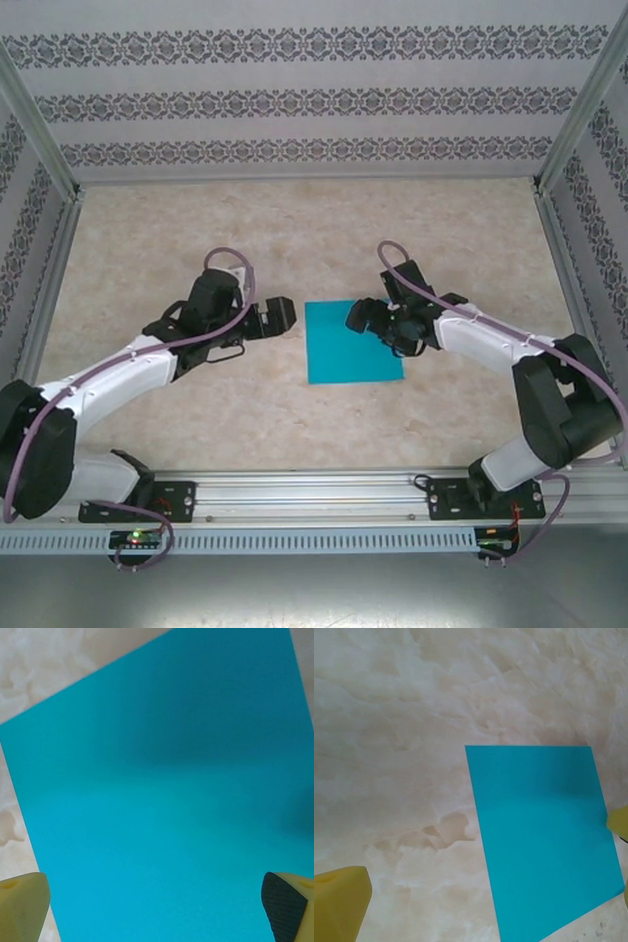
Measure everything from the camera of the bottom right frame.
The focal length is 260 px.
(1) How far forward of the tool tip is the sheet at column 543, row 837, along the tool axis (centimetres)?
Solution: The sheet at column 543, row 837 is 14.8 cm ahead.
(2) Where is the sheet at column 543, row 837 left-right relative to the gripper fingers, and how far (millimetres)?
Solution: It's 47 mm right.
